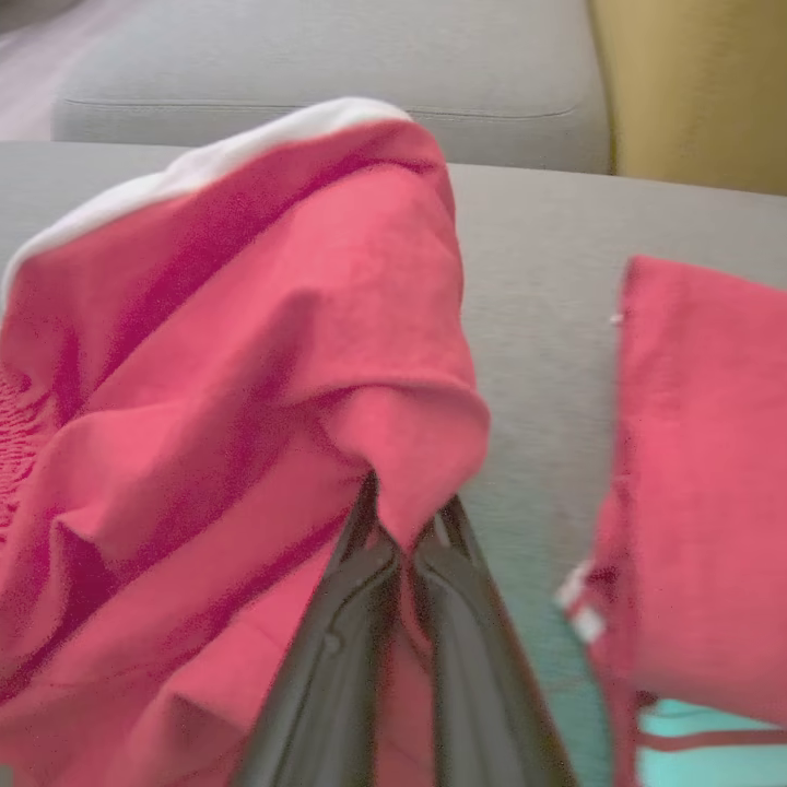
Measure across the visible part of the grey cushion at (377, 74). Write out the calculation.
Physical size ≈ 51.9 cm
Edge pixels: (84, 59), (601, 86)
Apparent size = sqrt((601 - 84)^2 + (86 - 59)^2) = 518 px
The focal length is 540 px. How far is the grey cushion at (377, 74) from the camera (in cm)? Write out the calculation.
Depth = focal length * physical size / apparent size = 540 * 51.9 / 518 = 54.1 cm
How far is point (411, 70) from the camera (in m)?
0.473
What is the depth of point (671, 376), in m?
0.158
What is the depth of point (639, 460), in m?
0.142
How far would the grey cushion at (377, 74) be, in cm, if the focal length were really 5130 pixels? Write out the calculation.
Depth = focal length * physical size / apparent size = 5130 * 51.9 / 518 = 514.0 cm
